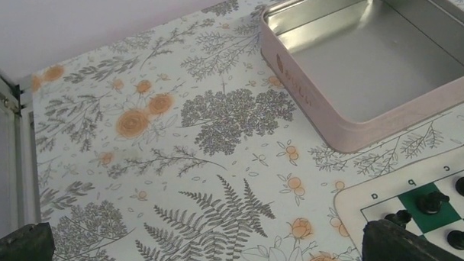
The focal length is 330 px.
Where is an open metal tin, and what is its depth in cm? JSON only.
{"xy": [333, 114], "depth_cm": 30.5}
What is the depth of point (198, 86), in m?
0.41
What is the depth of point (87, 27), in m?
0.47
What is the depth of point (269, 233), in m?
0.30
